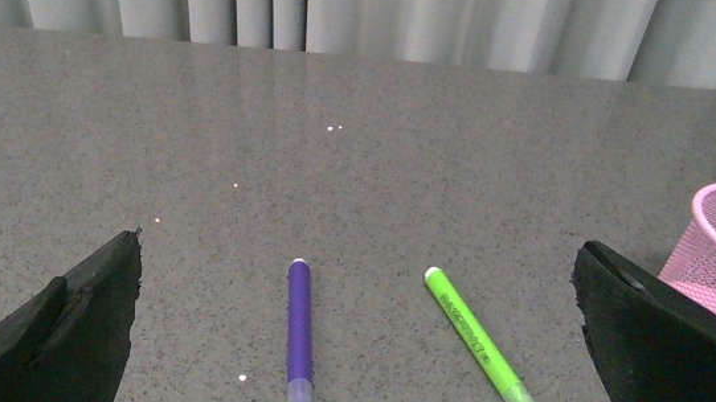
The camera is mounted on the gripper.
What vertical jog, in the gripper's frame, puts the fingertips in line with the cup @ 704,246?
The up/down move of the end effector in its own frame that lines it up with the cup @ 704,246 is 15.0 centimeters down.
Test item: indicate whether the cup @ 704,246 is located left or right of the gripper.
With respect to the fingers, the cup @ 704,246 is located on the right.
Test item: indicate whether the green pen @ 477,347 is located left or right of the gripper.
With respect to the fingers, the green pen @ 477,347 is located on the right.
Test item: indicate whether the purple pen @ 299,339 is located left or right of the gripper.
With respect to the fingers, the purple pen @ 299,339 is located on the left.
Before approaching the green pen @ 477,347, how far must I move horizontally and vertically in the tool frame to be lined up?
To center the green pen @ 477,347 on the tool axis, the gripper moves 9.9 centimeters right and 20.8 centimeters down.
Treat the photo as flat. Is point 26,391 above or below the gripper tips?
Point 26,391 appears below the gripper tips in the photo.
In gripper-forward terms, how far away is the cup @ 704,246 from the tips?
The approach-axis offset between the TCP and the cup @ 704,246 is 16.6 centimeters.
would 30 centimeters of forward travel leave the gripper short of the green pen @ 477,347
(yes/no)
No.
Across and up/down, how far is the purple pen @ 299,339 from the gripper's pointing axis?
To line the gripper up with the purple pen @ 299,339 in its own frame, it should move 1.1 centimeters left and 20.8 centimeters down.
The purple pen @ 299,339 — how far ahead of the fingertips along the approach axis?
In the pointing direction, the distance still to close between the jaws and the purple pen @ 299,339 is 14.7 centimeters.
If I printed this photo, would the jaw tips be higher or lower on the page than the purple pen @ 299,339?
The jaw tips are higher in the photo.
